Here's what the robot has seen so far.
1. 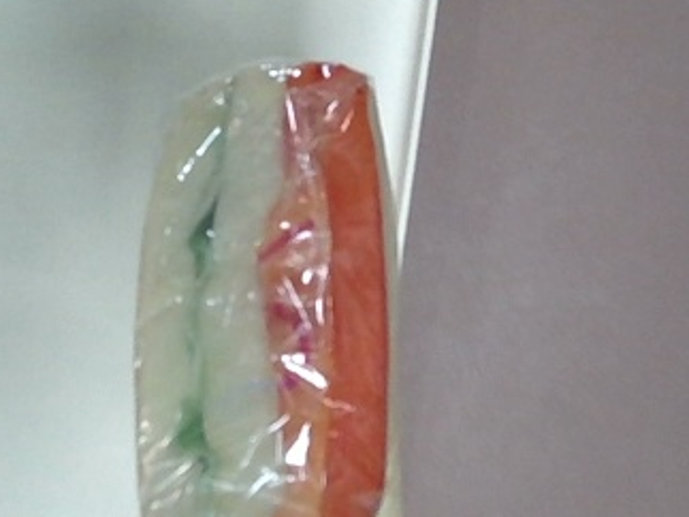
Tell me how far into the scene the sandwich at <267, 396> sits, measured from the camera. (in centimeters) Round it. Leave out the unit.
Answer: 12
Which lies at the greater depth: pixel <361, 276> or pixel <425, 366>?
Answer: pixel <425, 366>
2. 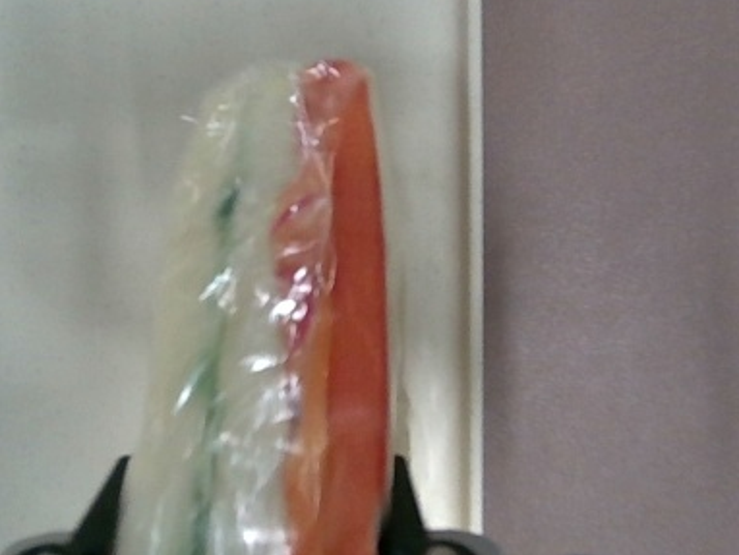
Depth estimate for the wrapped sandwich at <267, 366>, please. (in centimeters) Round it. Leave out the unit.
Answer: 12
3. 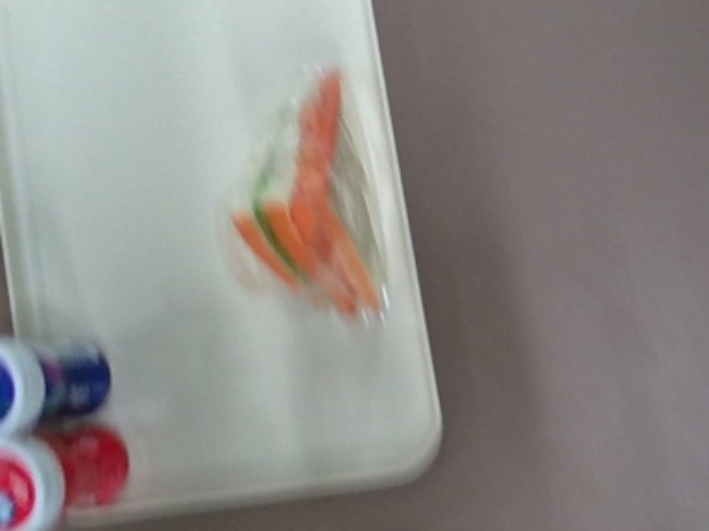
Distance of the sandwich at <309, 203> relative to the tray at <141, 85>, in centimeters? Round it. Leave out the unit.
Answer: 19
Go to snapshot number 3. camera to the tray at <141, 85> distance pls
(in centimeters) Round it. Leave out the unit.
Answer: 48
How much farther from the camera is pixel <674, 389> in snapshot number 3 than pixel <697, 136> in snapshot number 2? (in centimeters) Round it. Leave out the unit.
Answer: 18
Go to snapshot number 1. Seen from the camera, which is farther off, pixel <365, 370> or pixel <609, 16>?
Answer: pixel <609, 16>
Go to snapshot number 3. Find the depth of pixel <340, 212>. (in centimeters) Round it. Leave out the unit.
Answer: 38
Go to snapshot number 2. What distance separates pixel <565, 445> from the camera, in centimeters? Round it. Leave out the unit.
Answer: 21
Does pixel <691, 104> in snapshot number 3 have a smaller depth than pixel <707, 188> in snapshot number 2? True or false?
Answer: False.
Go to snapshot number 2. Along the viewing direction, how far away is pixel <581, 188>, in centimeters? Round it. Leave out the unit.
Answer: 20
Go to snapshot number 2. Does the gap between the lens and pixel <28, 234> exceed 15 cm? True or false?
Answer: True.
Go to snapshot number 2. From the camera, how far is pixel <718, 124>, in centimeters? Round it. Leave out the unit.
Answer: 19
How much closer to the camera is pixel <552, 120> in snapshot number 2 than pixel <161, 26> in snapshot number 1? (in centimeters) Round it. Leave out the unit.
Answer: 14
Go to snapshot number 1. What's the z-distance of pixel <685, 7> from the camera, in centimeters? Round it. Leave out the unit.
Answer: 34
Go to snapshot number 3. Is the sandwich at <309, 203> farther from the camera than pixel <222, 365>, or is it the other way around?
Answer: pixel <222, 365>
